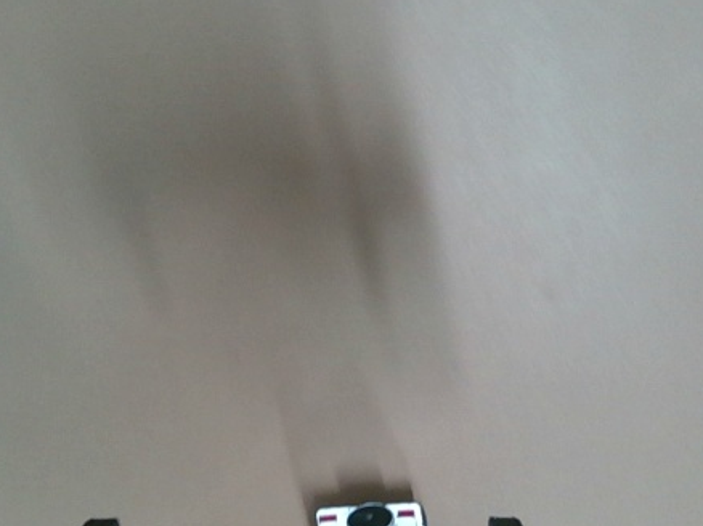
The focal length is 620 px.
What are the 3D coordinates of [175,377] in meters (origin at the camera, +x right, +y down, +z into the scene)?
(-0.081, 0.053, 0.283)

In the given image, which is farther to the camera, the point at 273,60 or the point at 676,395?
the point at 676,395

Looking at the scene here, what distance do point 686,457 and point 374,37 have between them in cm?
22.5

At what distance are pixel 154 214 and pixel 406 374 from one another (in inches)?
5.05

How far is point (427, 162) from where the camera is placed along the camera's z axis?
0.810ft

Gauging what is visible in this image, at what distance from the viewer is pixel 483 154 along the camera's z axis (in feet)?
0.80

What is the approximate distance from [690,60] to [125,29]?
0.21 meters

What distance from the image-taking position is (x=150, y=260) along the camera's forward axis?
0.877ft

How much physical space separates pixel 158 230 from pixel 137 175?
0.078 feet

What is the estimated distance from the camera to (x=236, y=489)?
29.8 centimetres

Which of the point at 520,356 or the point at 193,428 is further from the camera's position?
the point at 193,428

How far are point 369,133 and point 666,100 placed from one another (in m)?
0.11

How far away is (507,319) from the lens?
26.3 cm

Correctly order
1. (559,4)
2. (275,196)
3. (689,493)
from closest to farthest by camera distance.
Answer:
1. (559,4)
2. (275,196)
3. (689,493)

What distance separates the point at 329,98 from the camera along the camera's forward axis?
243 mm

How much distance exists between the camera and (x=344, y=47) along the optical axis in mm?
237

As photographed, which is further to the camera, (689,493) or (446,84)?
(689,493)

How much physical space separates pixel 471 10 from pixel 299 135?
0.257 ft

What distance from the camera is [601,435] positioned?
274 mm

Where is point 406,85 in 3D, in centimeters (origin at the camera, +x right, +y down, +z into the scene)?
(2.1, -6.7, 23.9)

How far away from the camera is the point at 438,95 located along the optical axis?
239 mm

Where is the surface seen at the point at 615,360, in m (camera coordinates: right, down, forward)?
(0.113, 0.042, 0.264)

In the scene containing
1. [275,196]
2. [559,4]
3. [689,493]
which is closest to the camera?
[559,4]
